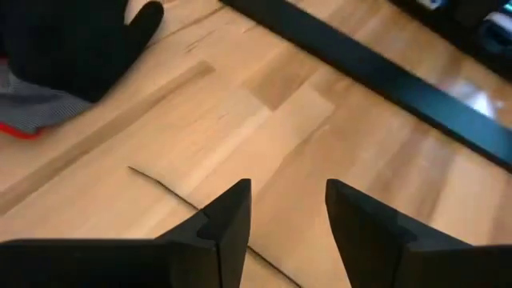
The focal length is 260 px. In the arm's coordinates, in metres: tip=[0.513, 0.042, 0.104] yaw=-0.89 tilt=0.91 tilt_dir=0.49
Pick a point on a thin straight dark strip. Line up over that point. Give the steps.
Thin straight dark strip: pixel (481, 133)
Where the gripper would land: (241, 238)
Offset right in the picture ≈ 0.273 m
Offset up in the picture ≈ 0.126 m
Picture right, in the arm's axes = (cos(yaw), sin(yaw)) = (cos(-0.89), sin(-0.89)) = (0.629, -0.777)
Picture up, in the arm's axes = (-sin(yaw), cos(yaw)) = (0.777, 0.629)
Move = offset right × picture right + offset up × picture up = 0.273 × (0.629, -0.777) + 0.126 × (0.777, 0.629) = (0.270, -0.133) m
New position = tip + move = (0.513, 0.042) + (0.270, -0.133) = (0.783, -0.091) m
Distance to move = √(0.270² + (-0.133)²) = 0.301 m
Already lined up (within 0.02 m)? 0.301 ≥ 0.02, so no
